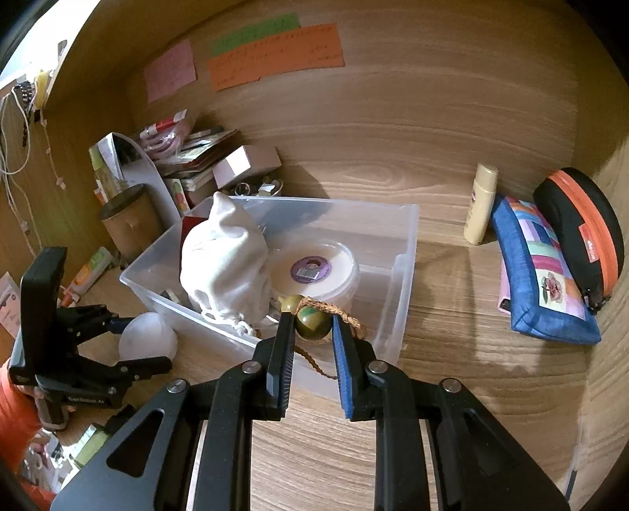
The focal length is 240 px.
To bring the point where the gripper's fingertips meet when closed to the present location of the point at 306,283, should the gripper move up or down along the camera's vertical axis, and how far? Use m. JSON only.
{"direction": "up", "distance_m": 0.022}

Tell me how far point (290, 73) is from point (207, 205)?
0.687 feet

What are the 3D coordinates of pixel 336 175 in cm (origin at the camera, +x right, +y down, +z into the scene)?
(3.6, -12.2, 32.9)

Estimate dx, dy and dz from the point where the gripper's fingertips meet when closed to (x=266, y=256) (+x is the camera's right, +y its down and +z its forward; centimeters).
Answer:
(-3.1, -4.0, 3.2)

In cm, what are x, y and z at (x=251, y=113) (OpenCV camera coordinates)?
(-8.8, -22.0, 30.5)

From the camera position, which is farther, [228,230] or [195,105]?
[195,105]

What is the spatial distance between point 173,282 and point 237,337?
0.179 m

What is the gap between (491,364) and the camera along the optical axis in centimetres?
15.0

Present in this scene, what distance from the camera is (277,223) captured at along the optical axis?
276 millimetres

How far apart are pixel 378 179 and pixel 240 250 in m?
0.238

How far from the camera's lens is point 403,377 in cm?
7.0

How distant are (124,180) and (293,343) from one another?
43.0cm

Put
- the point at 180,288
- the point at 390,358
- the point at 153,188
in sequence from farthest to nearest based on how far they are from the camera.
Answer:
the point at 153,188, the point at 180,288, the point at 390,358

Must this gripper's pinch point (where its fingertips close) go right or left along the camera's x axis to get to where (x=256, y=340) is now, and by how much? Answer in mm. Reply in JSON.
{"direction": "left", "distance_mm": 30}

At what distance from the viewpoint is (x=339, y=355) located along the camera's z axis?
8.7cm

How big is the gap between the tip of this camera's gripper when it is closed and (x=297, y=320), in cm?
1.9

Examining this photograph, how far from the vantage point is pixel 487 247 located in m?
0.255

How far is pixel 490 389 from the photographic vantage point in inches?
5.30

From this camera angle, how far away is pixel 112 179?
30.1cm

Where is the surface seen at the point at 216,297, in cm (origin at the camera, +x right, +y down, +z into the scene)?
(-5.3, 2.0, 12.9)

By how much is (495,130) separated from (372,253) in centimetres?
22.1

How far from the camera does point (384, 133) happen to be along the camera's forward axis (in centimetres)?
26.4

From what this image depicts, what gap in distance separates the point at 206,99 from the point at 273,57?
0.457 ft

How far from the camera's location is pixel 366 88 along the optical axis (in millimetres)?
232

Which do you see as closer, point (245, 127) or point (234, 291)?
point (234, 291)

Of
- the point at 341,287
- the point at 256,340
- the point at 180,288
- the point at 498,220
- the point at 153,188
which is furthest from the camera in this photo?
the point at 153,188

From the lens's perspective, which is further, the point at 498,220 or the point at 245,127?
the point at 245,127
